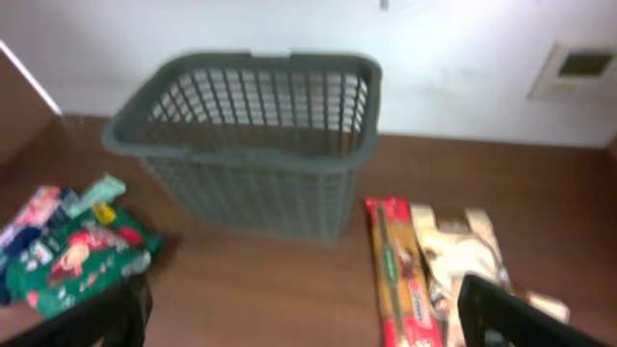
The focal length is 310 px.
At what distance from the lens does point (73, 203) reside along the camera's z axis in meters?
0.749

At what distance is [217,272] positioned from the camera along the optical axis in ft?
2.046

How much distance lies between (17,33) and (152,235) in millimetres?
715

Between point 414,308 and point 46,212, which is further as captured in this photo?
point 46,212

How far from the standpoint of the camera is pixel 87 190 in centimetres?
80.1

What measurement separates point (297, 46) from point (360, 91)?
205 mm

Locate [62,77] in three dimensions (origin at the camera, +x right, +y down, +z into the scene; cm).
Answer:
(-73.4, -28.8, 93.3)

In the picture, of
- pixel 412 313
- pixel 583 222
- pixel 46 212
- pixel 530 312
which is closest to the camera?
pixel 530 312

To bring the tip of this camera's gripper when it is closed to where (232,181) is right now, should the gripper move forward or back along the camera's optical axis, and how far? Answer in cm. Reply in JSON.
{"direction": "forward", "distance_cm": 41.0}

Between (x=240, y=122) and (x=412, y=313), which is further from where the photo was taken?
(x=240, y=122)

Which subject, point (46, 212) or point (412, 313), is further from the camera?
point (46, 212)

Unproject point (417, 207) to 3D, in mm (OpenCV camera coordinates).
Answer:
(243, 75, 677)

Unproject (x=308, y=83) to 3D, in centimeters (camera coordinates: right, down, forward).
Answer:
(0.5, -18.5, 64.6)

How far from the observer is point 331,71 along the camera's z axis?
61.9cm

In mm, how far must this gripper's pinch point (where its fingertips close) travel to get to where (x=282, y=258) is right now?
556

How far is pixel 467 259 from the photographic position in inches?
22.85

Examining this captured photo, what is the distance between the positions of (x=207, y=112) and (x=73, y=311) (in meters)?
0.718

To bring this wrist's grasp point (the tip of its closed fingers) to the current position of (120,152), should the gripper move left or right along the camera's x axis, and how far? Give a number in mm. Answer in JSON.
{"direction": "left", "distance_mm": 281}

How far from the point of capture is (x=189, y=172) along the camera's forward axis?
0.503m

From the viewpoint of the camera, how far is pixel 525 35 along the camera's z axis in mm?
609

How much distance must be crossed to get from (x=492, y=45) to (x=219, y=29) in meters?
0.595

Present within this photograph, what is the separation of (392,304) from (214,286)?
1.092ft

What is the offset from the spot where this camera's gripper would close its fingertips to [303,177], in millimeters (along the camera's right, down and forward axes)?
(-4, -28, 368)

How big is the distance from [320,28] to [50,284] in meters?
0.723

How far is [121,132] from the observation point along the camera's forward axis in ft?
1.724

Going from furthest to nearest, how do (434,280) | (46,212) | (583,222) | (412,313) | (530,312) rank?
(46,212) > (583,222) > (434,280) > (412,313) > (530,312)

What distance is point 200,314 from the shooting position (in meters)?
0.570
